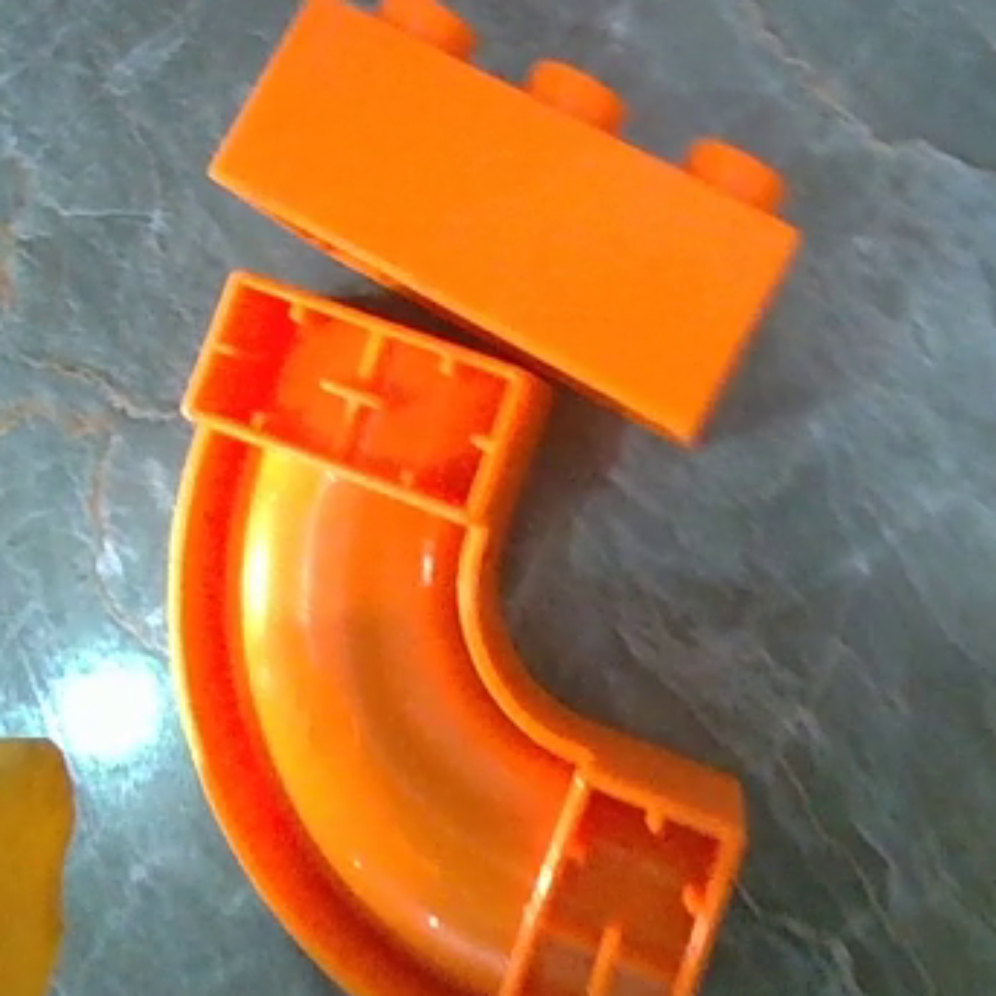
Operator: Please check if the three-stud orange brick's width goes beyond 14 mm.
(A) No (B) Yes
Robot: (B)
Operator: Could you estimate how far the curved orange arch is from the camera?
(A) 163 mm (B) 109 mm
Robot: (B)
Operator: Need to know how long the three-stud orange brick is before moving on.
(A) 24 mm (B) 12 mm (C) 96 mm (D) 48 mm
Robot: (D)
